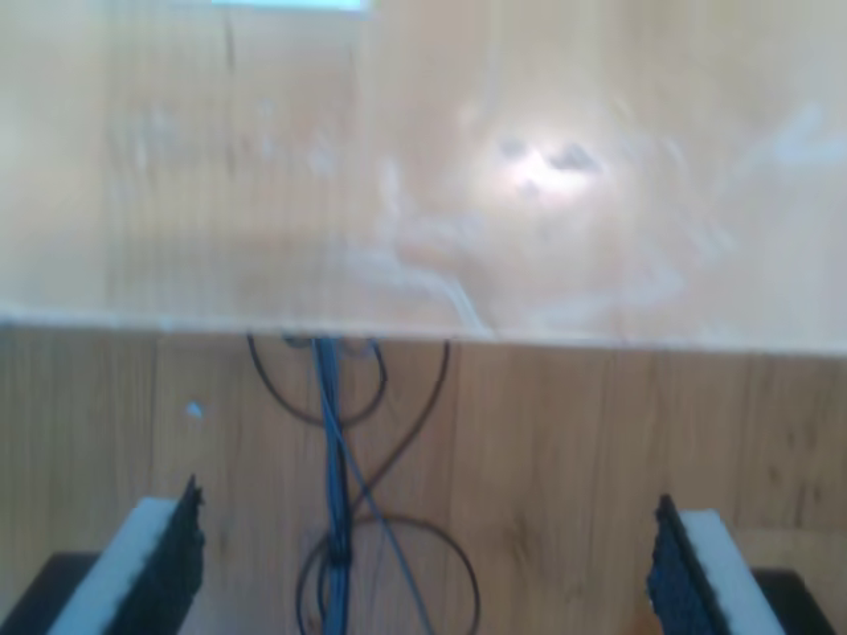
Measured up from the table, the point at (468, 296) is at 0.0 inches.
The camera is 11.6 inches above the table.
